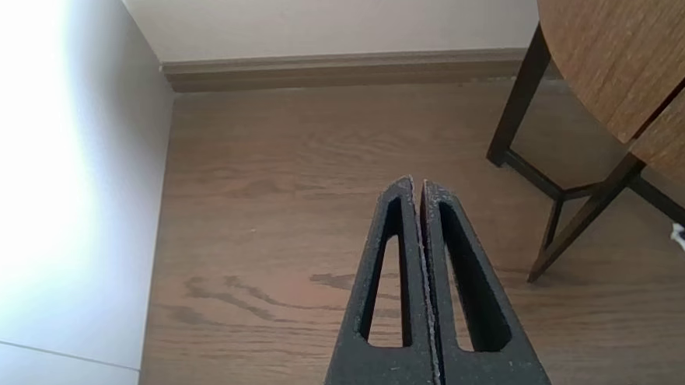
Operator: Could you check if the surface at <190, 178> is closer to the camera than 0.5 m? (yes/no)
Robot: no
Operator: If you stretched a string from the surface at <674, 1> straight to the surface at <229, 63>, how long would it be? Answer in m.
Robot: 0.801 m
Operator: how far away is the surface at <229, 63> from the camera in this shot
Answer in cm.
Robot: 98.4 cm
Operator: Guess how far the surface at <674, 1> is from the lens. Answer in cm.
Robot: 31.7 cm
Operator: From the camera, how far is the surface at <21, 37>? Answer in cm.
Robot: 59.2 cm
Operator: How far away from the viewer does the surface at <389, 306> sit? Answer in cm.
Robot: 85.5 cm
